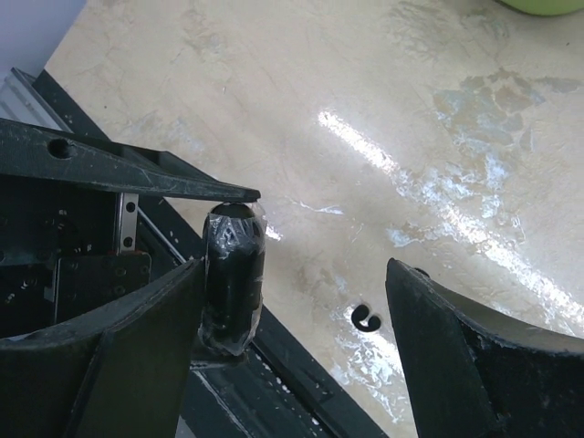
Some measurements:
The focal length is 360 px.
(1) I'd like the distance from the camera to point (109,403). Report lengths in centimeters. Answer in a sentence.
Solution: The depth of point (109,403) is 7.2 centimeters.
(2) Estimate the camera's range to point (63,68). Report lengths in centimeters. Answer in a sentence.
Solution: Point (63,68) appears at a camera distance of 51.0 centimeters.
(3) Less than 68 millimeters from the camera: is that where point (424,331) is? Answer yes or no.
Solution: No.
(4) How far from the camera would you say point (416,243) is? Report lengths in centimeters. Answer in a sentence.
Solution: The range from the camera to point (416,243) is 32.8 centimeters.
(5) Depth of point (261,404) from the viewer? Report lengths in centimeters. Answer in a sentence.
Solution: Relative to the camera, point (261,404) sits at a depth of 35.5 centimeters.
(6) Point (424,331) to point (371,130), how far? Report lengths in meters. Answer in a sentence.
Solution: Measured point to point, point (424,331) and point (371,130) are 0.280 meters apart.
